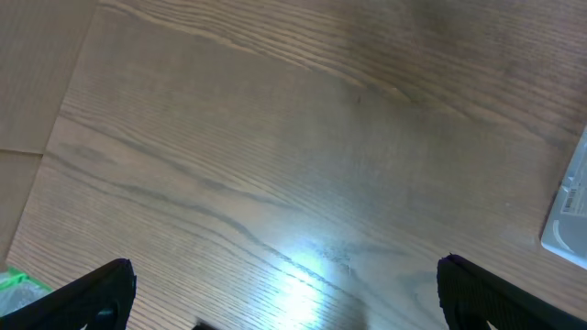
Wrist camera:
the spot at pixel (x=463, y=317) depth	82 millimetres
closest between the spot at pixel (x=368, y=308) and the spot at pixel (x=110, y=290)	the spot at pixel (x=110, y=290)
distance the spot at pixel (x=368, y=308) to the spot at pixel (x=244, y=29)	420 millimetres
